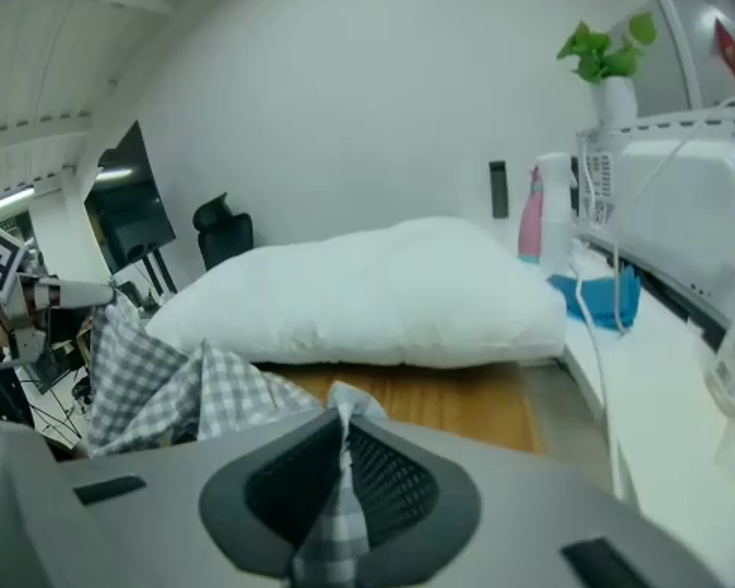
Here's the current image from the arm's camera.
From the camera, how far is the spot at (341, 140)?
approx. 910 mm
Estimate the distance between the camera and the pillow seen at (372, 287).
approx. 215 mm
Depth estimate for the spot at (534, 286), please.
approx. 168 mm
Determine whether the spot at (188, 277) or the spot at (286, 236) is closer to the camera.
the spot at (286, 236)
